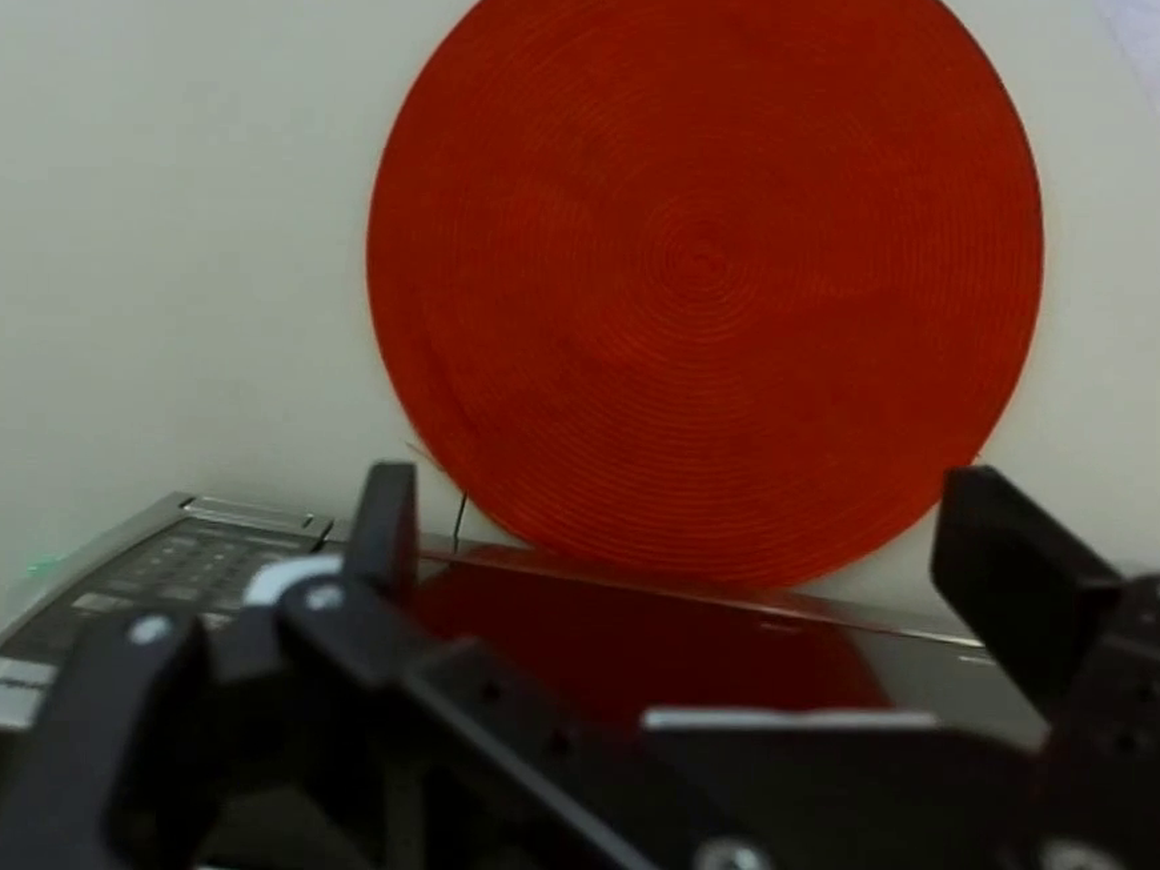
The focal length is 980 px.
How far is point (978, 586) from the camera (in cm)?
14.8
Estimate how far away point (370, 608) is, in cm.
11.4
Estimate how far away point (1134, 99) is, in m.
0.53
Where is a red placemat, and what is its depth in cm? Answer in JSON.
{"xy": [705, 241], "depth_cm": 53.6}
